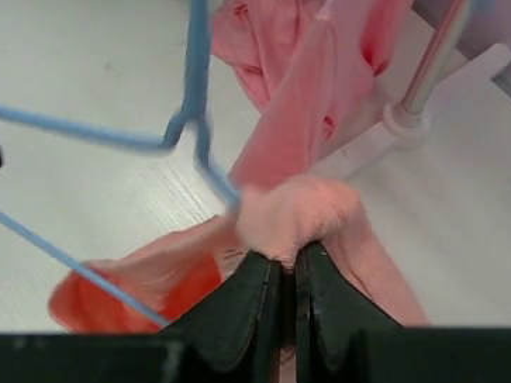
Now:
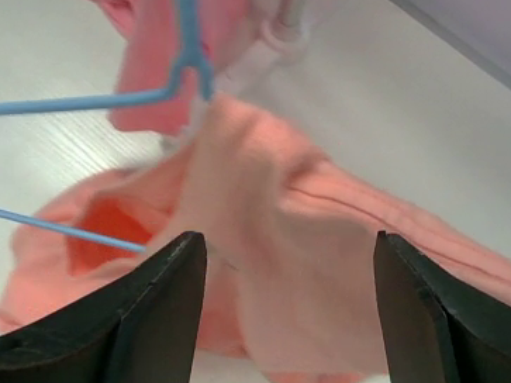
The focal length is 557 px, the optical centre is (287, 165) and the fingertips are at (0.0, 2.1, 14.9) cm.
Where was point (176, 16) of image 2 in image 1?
[318, 92]
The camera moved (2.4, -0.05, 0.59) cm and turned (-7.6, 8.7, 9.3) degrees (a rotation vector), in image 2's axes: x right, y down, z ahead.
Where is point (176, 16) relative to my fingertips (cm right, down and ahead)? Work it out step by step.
In image 1: (318, 92)
Lens distortion: small
Without the rotation = (318, 92) rotated by (7.6, -8.7, -9.3) degrees = (214, 17)
Parallax in x = 214 - 176 = 38 px
Pixels from centre = 214 - 287 = -73 px
Depth = (focal length * move right - pixels from centre * move ahead) / parallax = (557 * 2.4 - (-73) * 0.59) / 38 = (1336.8 - (-43.07)) / 38 = 1379.87 / 38 = 36.3 cm
Right of the camera = (x - centre x) * depth / focal length = (176 - 287) * 36.3 / 557 = -7.2 cm
Down from the camera = (y - centre y) * depth / focal length = (16 - 165) * 36.3 / 557 = -9.7 cm
Offset = (right, down, depth) - fingertips = (-7.2, -9.7, 36.3) - (0.0, 2.1, 14.9) = (-7.2, -11.8, 21.4) cm
Between the fingers? no
